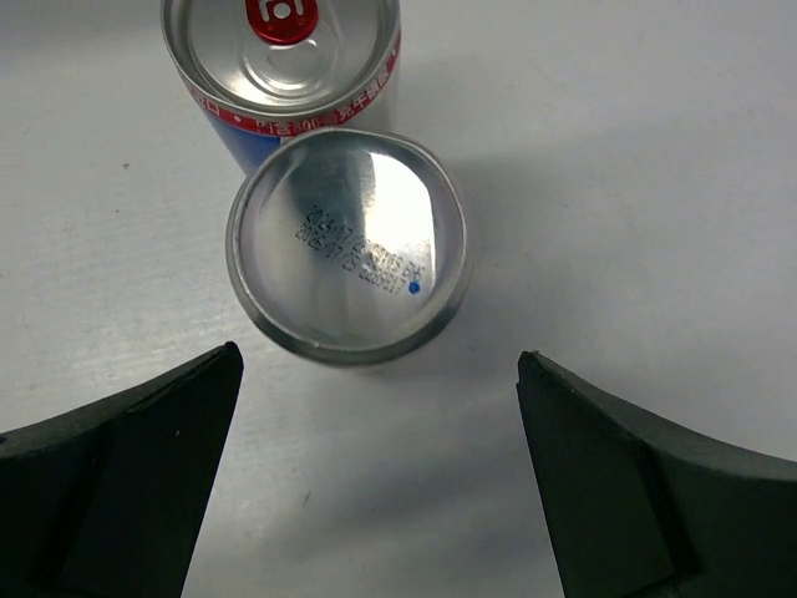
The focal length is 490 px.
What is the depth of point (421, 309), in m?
0.098
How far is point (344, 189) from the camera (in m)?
0.101
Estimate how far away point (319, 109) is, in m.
0.105
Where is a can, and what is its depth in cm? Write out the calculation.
Pixel: (275, 71)
Endpoints: (187, 86), (396, 86)
Apparent size = 396 - 187 = 209 px
Physical size ≈ 4.7 cm
Distance from the camera = focal length × physical size / apparent size = 490 × 4.7 / 209 = 11.0 cm
